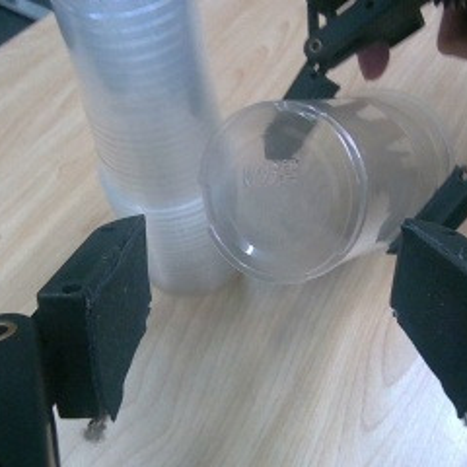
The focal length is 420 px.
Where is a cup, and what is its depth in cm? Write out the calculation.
Pixel: (323, 170)
Opposite edges: (319, 101), (334, 266)
Apparent span = √((334 - 319)² + (266 - 101)²) = 166 px
Actual span ≈ 4.3 cm
Distance from the camera = focal length × actual span / apparent span = 420 × 4.3 / 166 = 10.9 cm
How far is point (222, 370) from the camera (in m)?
0.245
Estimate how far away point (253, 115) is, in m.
0.116
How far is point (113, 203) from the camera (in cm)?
20.9
